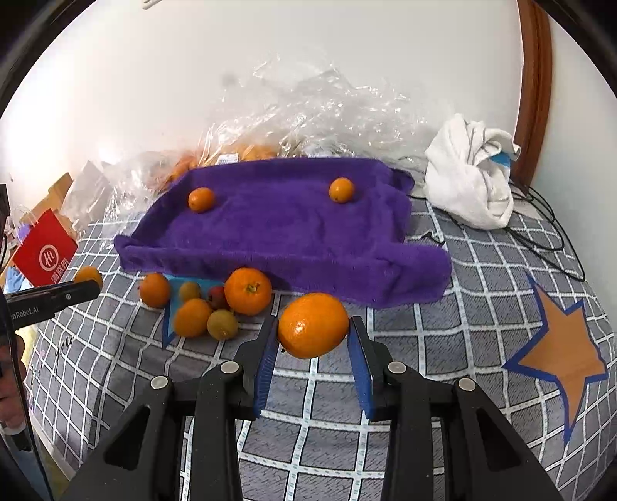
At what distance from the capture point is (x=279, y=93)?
36.2 cm

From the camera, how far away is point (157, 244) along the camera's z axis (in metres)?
0.284

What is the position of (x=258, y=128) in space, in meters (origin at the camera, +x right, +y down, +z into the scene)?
(-0.105, -0.257, 0.397)

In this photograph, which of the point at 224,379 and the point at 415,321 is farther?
the point at 415,321

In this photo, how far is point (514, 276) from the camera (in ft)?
0.631

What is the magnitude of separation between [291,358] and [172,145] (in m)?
0.587

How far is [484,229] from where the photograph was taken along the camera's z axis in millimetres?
237

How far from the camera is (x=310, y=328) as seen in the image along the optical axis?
10.2 centimetres

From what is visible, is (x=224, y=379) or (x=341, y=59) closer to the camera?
(x=224, y=379)

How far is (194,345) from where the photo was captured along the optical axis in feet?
0.621

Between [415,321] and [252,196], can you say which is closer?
[415,321]

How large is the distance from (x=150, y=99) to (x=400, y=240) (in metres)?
0.631

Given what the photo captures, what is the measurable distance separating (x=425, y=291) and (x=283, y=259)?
126 mm

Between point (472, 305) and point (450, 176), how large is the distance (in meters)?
0.159

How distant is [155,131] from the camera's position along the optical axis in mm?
443

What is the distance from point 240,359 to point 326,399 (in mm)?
102

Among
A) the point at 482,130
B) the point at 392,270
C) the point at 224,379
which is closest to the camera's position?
the point at 224,379

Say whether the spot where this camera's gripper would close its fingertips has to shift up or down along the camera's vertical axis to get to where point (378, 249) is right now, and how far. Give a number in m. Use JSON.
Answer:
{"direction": "up", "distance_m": 0.047}

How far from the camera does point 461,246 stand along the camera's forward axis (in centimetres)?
23.2

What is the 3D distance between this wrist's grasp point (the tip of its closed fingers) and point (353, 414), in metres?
0.077

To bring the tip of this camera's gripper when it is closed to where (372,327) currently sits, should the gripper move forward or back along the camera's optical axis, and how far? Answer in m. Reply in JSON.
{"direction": "forward", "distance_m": 0.058}

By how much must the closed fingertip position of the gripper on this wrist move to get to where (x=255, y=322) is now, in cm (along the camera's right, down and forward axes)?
(-5.2, 1.7, 7.4)

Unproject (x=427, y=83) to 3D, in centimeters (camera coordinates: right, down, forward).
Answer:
(22.4, -34.8, 32.5)

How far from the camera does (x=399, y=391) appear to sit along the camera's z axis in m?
0.064

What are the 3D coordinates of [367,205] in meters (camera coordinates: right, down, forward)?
(0.068, -0.071, 0.287)

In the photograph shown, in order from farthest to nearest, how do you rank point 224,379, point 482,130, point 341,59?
point 341,59, point 482,130, point 224,379

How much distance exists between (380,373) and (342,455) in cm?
10.2
